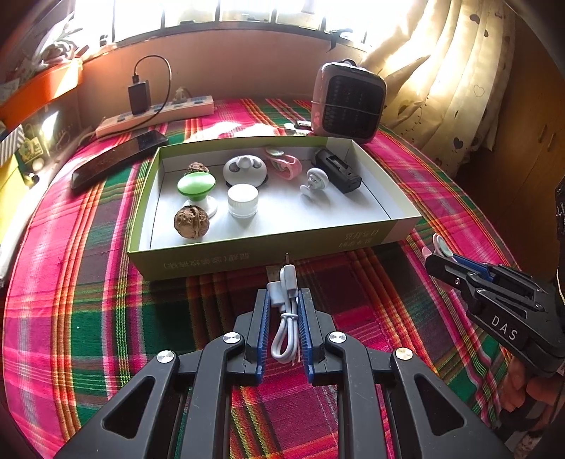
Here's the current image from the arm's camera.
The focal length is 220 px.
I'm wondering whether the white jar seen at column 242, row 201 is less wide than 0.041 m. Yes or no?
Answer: yes
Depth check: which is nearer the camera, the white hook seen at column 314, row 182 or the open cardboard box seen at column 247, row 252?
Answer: the open cardboard box
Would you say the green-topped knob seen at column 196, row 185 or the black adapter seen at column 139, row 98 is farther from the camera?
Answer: the black adapter
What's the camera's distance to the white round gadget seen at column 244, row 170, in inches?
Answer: 8.2 in
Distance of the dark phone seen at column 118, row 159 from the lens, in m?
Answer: 0.222 m
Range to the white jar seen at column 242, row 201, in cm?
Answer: 17.7 cm
